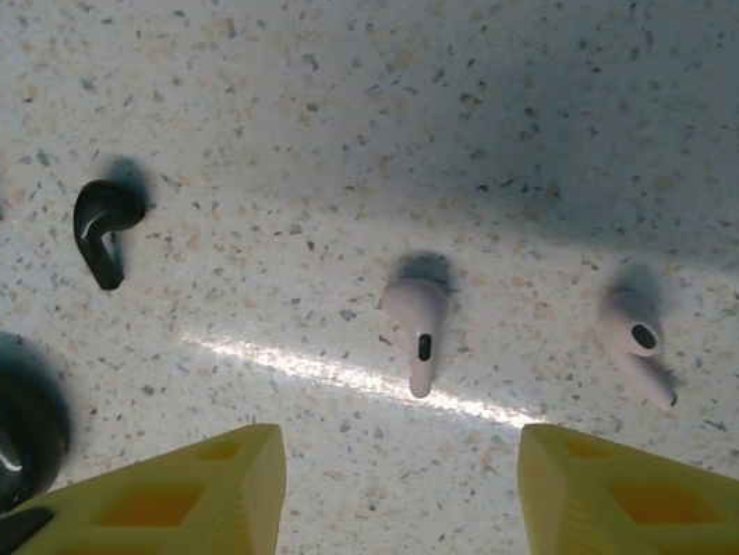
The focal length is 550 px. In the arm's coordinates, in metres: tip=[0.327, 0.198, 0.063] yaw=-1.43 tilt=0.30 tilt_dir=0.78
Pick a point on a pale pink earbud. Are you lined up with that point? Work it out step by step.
Pale pink earbud: pixel (416, 304)
Spot straight below the gripper: (430, 357)
Offset right in the picture ≈ -0.004 m
Offset up in the picture ≈ 0.012 m
Picture right, in the arm's axes = (cos(yaw), sin(yaw)) = (cos(-1.43), sin(-1.43)) = (0.140, -0.990)
Picture up, in the arm's axes = (-sin(yaw), cos(yaw)) = (0.990, 0.140)
Move = offset right × picture right + offset up × picture up = -0.004 × (0.140, -0.990) + 0.012 × (0.990, 0.140) = (0.011, 0.006) m
Goal = tip + move = (0.327, 0.198) + (0.011, 0.006) = (0.338, 0.204) m
Length of the move = √(0.011² + 0.006²) = 0.013 m
Lined up (within 0.02 m)? 0.013 < 0.02, so yes
